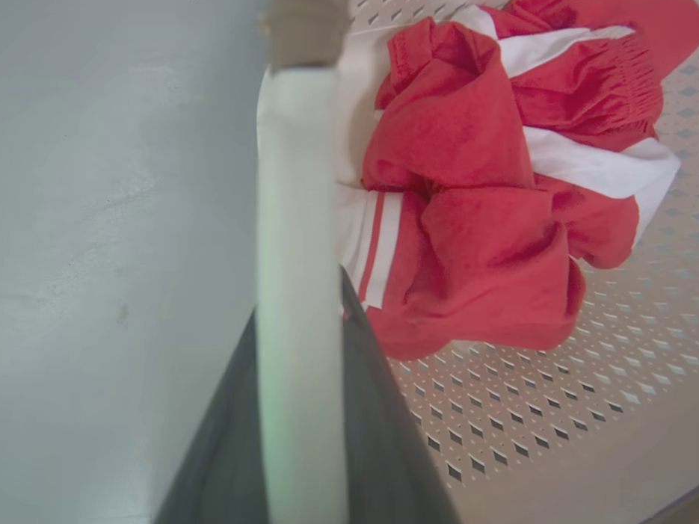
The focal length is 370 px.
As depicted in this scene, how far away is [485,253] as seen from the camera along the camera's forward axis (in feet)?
0.530

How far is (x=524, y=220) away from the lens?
165 millimetres

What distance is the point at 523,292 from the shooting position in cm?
17.1

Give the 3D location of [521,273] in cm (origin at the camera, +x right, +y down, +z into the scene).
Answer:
(7.4, 0.5, 16.6)

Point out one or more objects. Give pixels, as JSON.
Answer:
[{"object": "white handle", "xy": [297, 216]}]

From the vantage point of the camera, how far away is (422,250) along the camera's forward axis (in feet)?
0.583

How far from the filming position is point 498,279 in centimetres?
16.3

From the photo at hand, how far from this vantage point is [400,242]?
177 mm

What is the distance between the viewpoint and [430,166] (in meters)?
0.170

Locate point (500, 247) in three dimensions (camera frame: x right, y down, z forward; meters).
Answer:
(0.064, -0.007, 0.163)

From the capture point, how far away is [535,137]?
0.190 meters
